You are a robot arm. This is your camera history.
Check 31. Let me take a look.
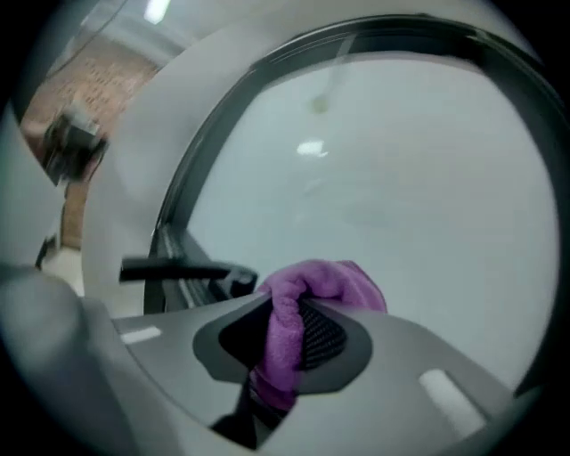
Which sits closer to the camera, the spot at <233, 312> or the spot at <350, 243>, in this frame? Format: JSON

{"estimate": "spot at <233, 312>"}

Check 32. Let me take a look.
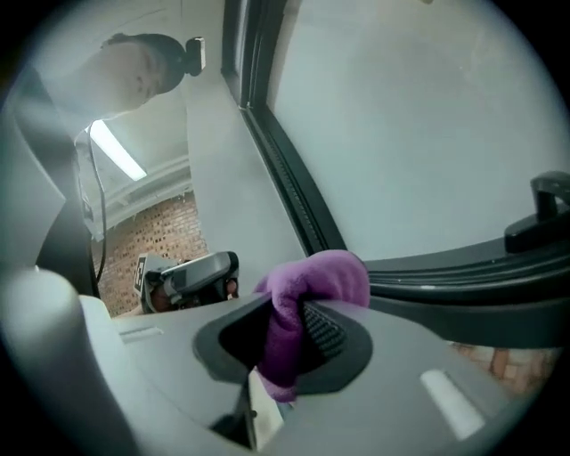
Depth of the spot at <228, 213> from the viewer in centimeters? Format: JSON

{"estimate_cm": 42.6}

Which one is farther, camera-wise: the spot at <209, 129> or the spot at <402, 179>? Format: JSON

{"estimate": "spot at <209, 129>"}

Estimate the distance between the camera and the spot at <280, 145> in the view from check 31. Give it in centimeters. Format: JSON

{"estimate_cm": 25.6}

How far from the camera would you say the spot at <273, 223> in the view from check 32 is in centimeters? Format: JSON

{"estimate_cm": 44.8}

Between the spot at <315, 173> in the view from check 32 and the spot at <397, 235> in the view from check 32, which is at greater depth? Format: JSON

{"estimate": "spot at <315, 173> in the view from check 32"}

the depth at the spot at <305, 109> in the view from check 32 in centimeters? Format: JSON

{"estimate_cm": 30.4}

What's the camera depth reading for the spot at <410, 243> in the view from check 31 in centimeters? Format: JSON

{"estimate_cm": 11.5}

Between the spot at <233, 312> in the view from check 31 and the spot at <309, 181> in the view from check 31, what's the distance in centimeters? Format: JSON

{"estimate_cm": 19.1}

